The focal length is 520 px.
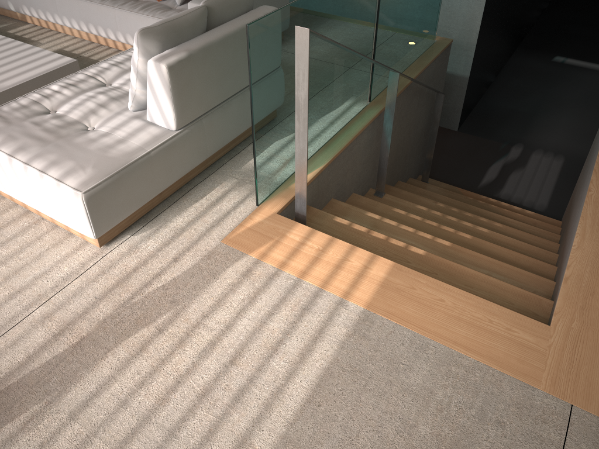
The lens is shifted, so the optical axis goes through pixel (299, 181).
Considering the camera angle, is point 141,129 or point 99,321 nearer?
point 99,321

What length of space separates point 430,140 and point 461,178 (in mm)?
888

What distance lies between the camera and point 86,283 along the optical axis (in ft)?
7.54

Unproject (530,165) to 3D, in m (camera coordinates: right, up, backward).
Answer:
(2.54, 0.17, -5.69)

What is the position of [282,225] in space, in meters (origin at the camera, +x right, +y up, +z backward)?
(-0.09, -0.22, -2.62)

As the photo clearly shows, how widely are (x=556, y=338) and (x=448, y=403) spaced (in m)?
0.57

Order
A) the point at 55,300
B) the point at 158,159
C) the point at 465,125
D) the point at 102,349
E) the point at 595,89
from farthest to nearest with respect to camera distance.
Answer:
the point at 595,89 > the point at 465,125 > the point at 158,159 > the point at 55,300 > the point at 102,349

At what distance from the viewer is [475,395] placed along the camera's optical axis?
1879mm

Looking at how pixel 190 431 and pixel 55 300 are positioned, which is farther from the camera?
pixel 55 300

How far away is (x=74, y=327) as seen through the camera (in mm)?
2109

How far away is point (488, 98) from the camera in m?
6.97

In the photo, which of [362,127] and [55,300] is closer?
[55,300]

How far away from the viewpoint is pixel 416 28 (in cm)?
404

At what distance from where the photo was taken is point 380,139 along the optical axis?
3802 mm

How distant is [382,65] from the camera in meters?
3.04

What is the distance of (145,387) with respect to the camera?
1897 mm

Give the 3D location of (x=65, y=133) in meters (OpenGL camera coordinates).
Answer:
(-1.17, 0.24, -2.57)

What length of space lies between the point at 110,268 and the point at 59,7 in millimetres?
3074

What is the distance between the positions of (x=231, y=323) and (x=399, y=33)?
253 cm

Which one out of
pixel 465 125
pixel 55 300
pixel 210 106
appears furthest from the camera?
pixel 465 125

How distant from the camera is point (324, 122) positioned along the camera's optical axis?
3.12 metres

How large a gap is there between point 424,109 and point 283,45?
247cm

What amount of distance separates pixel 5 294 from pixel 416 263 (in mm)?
1914
